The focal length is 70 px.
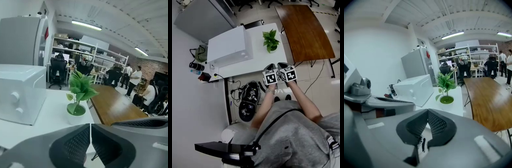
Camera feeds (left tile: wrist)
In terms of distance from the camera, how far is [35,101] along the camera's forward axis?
334 millimetres

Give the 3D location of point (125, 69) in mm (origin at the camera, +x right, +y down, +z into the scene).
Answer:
(2445, -909, 3763)

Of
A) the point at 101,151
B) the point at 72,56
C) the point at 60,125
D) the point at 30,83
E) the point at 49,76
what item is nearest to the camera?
the point at 101,151

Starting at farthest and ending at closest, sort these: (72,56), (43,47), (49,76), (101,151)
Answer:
(72,56), (49,76), (43,47), (101,151)

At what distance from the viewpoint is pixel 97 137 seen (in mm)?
80

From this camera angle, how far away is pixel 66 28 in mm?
2884

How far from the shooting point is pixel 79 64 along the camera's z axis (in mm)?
2000

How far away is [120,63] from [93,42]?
1959mm

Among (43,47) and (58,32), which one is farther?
(58,32)

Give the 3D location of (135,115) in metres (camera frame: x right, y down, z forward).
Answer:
(0.506, 0.305, 0.549)

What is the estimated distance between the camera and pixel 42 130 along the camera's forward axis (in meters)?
0.288

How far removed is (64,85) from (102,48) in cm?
247.7

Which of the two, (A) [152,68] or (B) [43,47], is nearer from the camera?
(B) [43,47]

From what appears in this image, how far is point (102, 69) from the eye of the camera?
3.456 meters

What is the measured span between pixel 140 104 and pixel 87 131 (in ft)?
6.675

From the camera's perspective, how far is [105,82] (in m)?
2.732

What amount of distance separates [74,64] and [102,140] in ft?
9.354

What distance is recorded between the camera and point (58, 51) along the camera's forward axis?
3121 mm

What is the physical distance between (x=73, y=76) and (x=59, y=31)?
4044 millimetres

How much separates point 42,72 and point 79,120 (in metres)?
0.357

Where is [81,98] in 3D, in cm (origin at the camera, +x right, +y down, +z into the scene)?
(-1.0, 6.0, 29.1)

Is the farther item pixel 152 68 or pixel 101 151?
pixel 152 68

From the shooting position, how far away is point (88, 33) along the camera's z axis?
10.549 feet
